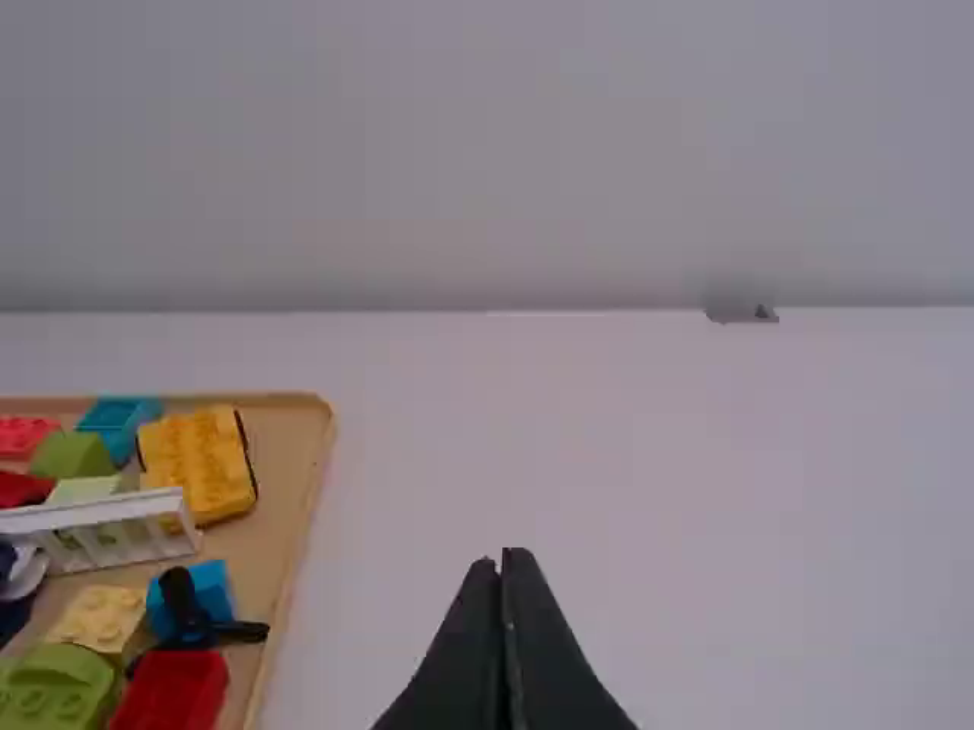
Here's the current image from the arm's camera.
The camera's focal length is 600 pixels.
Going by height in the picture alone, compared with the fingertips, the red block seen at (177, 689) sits lower.
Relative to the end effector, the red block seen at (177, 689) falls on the left.
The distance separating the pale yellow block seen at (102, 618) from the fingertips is 26 centimeters.
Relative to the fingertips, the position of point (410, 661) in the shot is lower.
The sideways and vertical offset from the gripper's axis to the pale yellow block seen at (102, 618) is 18 centimeters left and 15 centimeters down.
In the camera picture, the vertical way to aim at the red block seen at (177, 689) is down.
